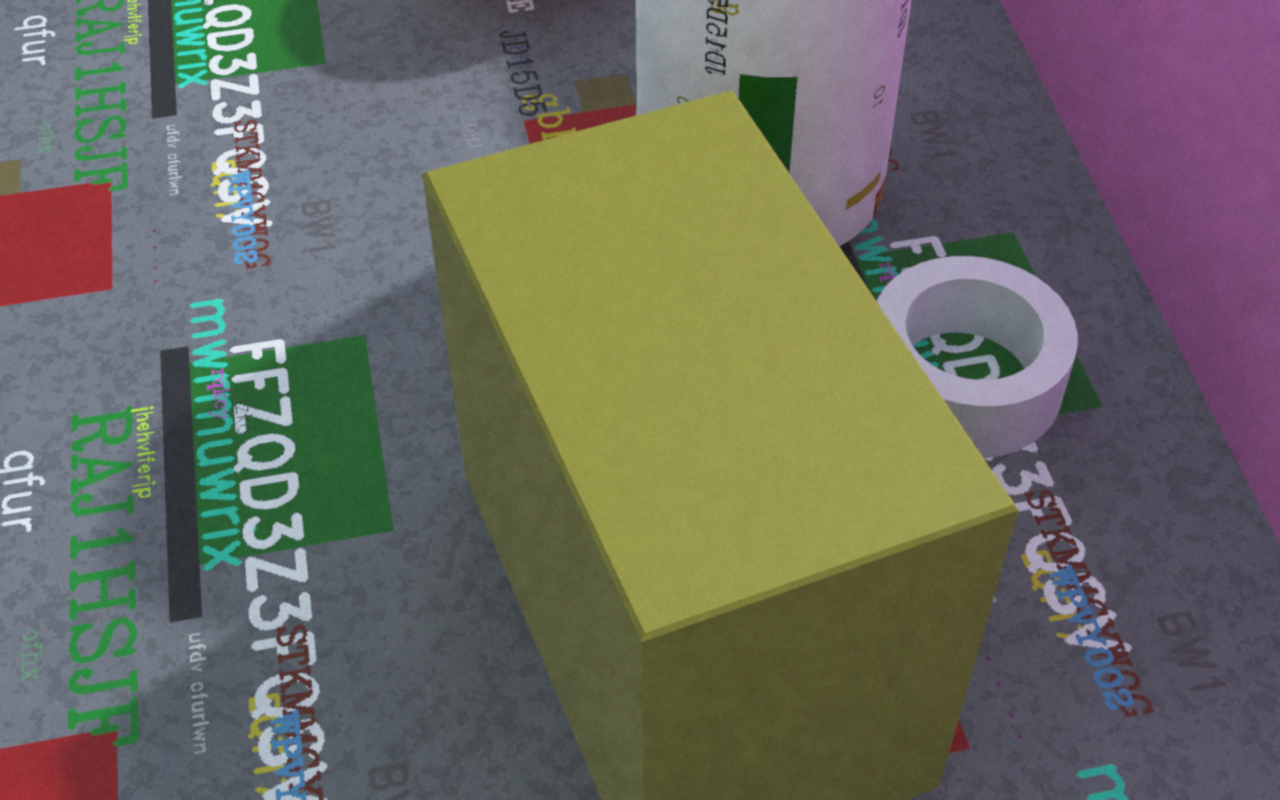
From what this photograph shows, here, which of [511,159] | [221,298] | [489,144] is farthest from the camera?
[489,144]

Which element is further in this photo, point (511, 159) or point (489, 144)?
point (489, 144)

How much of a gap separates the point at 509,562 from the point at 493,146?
0.147m

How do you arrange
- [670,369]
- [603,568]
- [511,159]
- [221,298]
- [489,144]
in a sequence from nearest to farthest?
[603,568]
[670,369]
[511,159]
[221,298]
[489,144]

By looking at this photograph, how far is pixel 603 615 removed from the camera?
265mm

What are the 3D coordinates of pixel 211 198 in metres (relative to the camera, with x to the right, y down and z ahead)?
(-0.115, -0.054, 0.440)

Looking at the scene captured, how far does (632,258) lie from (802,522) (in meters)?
0.063

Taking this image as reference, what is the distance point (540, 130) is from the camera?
45.7 cm

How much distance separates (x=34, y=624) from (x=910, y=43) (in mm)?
288

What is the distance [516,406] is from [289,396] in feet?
0.419

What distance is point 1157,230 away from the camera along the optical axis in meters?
0.407

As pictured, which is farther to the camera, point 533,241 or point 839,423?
point 533,241

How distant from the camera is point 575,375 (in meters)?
0.274

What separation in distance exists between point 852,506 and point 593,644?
0.179ft

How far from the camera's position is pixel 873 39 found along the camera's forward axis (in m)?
0.371

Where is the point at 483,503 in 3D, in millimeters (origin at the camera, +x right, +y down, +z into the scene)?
(-34, 23, 362)

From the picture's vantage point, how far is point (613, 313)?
283 mm

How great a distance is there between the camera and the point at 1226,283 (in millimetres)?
374

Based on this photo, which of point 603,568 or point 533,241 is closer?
point 603,568

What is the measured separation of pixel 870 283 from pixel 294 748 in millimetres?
184

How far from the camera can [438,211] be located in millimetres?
302

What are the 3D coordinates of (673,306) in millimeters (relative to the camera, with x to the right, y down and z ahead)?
(6, -16, 284)

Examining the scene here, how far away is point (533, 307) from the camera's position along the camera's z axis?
0.284m
